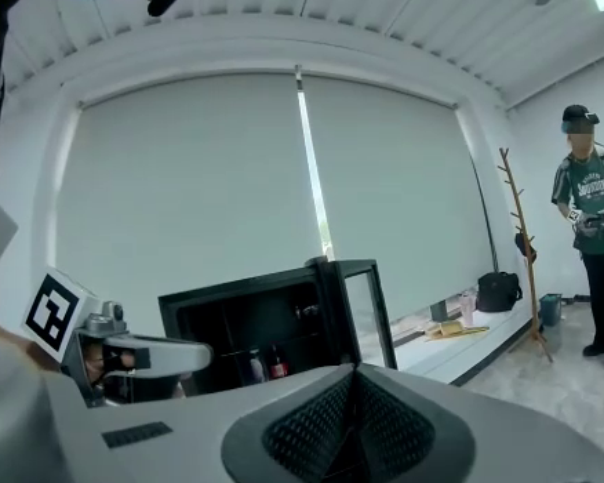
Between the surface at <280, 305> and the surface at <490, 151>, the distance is 233 cm.
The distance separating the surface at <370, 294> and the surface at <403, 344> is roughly 91 cm.
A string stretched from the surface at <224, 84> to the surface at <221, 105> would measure 20 cm.
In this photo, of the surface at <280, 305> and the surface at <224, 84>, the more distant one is the surface at <224, 84>.
